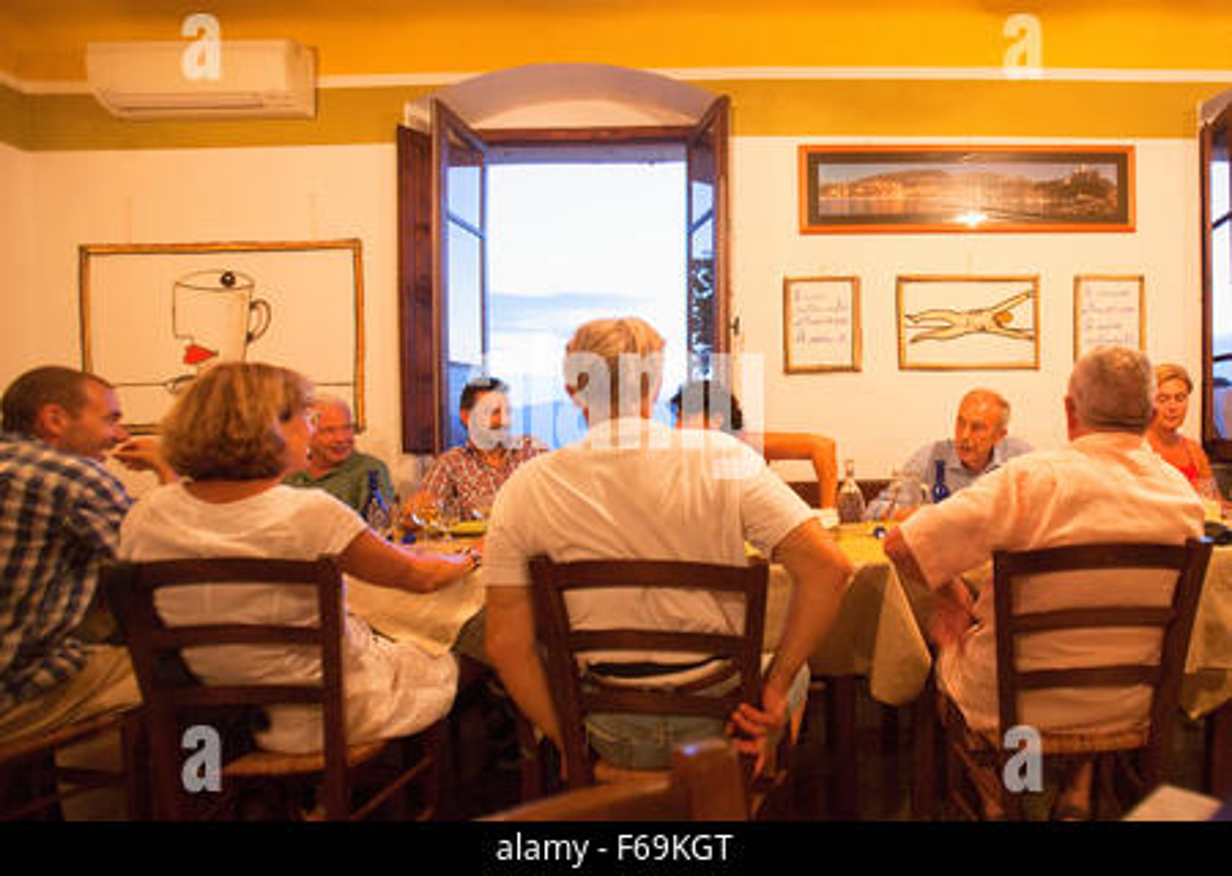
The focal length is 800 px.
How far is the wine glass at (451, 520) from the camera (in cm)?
238.0
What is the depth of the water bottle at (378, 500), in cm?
242.1
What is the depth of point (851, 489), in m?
2.446
